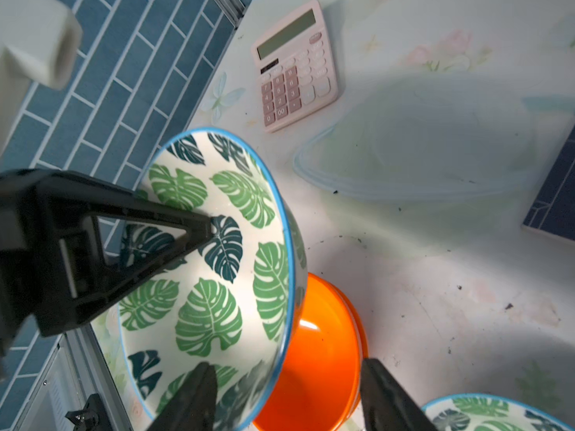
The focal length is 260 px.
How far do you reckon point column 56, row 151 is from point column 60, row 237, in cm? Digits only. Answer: 46.7
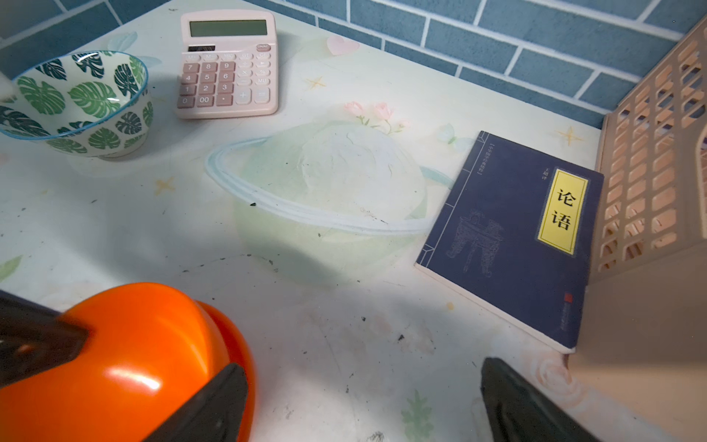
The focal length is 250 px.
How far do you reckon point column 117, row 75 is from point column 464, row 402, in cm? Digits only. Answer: 44.4
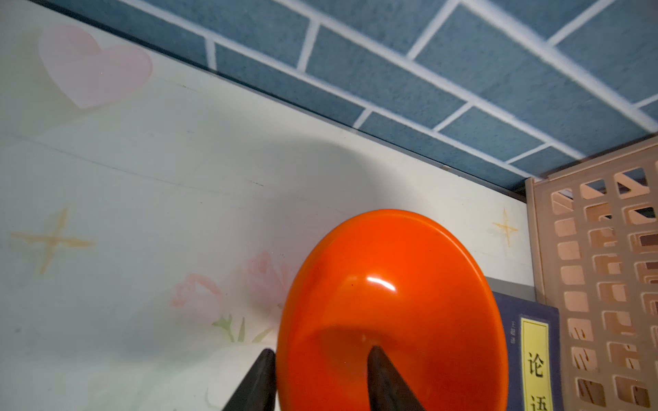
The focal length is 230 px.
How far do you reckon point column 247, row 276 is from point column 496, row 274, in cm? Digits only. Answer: 20.8
